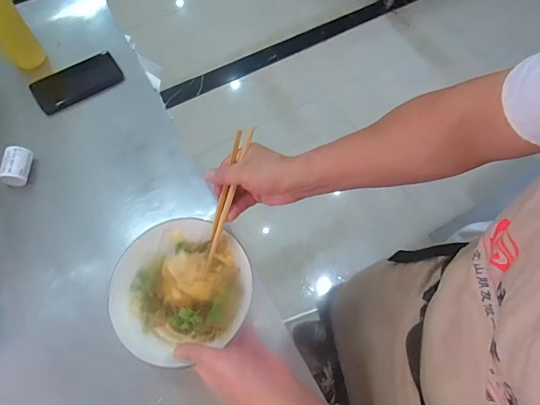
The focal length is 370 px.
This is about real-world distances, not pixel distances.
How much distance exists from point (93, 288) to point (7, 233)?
0.17 meters

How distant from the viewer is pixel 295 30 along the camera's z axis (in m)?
2.27

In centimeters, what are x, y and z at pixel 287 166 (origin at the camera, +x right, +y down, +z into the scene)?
(2.2, -4.7, 46.8)

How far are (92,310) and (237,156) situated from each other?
35.2 cm

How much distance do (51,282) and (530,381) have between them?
631mm

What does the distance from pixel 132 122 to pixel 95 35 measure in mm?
233

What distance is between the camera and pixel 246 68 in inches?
69.18

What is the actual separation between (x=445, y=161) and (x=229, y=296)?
1.038 ft

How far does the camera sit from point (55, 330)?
0.57m

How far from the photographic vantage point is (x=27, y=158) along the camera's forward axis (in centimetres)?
61.6

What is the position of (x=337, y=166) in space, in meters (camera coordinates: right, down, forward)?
(0.082, -0.044, 0.453)

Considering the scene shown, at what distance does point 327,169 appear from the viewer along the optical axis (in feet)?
1.50

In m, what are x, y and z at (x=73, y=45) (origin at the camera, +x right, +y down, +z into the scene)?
(-0.408, -0.325, 0.739)

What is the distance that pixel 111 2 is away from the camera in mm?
2349

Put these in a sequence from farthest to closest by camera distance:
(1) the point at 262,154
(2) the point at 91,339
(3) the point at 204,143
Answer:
1. (3) the point at 204,143
2. (2) the point at 91,339
3. (1) the point at 262,154

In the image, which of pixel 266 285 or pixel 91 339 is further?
pixel 266 285

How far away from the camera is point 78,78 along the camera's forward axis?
2.332 feet

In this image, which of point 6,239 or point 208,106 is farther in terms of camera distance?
point 208,106

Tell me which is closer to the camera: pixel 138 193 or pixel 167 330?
pixel 167 330

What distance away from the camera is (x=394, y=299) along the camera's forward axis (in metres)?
0.62

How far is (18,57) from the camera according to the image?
26.51 inches

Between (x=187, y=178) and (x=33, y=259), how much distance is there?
28.6 centimetres

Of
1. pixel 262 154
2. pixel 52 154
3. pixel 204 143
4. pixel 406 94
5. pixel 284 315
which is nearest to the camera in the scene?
pixel 262 154
